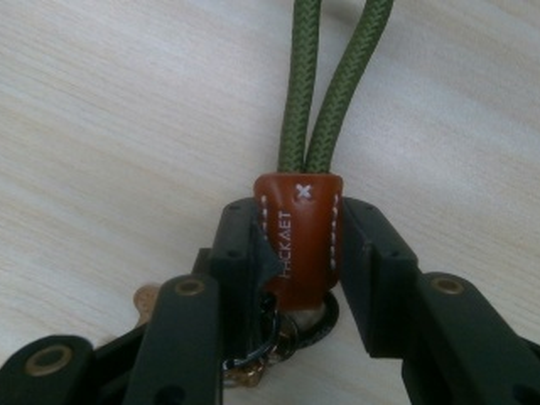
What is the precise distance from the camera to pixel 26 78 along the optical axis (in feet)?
0.41

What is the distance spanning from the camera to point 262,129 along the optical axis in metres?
0.13

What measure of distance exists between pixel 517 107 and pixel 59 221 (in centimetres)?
16.4

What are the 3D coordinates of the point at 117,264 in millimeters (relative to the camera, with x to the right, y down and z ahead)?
(-54, 22, 127)

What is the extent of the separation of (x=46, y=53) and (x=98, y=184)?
0.160 ft

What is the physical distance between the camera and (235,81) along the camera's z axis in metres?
0.13

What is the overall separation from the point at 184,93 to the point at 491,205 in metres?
0.11

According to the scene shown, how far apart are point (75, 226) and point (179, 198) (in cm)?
3.8

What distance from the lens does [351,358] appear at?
0.427ft

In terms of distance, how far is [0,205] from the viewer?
12.6 cm

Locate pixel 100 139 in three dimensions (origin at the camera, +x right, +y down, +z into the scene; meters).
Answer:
(-0.059, -0.022, 0.126)

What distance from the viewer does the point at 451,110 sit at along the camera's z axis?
5.01 inches

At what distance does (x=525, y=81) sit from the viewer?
0.416 feet

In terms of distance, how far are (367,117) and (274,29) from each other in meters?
0.04

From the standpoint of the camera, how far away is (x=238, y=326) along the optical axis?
71 millimetres

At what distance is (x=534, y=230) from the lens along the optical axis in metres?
0.13

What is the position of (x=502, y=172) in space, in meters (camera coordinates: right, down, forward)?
(0.081, -0.010, 0.128)

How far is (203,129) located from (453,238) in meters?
0.10
